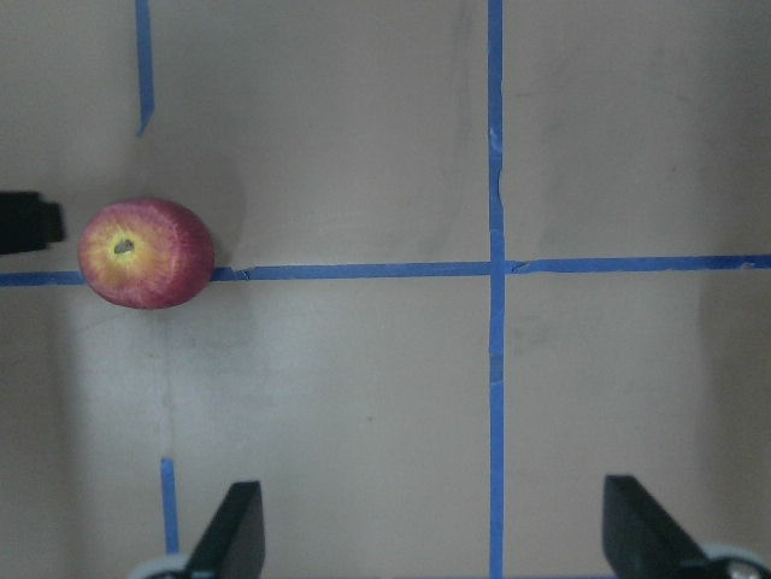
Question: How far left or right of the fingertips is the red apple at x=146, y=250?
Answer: left: 6.2 in

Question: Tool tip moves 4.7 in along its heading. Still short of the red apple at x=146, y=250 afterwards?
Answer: yes

